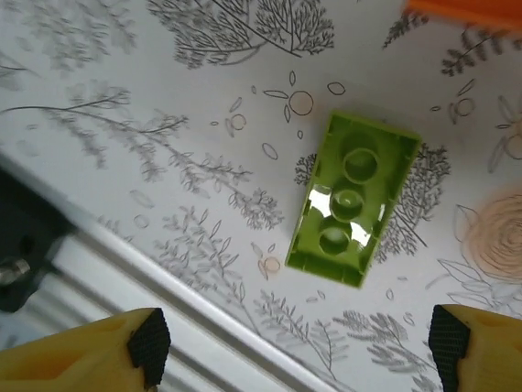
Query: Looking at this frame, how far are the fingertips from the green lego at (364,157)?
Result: 6.1 cm
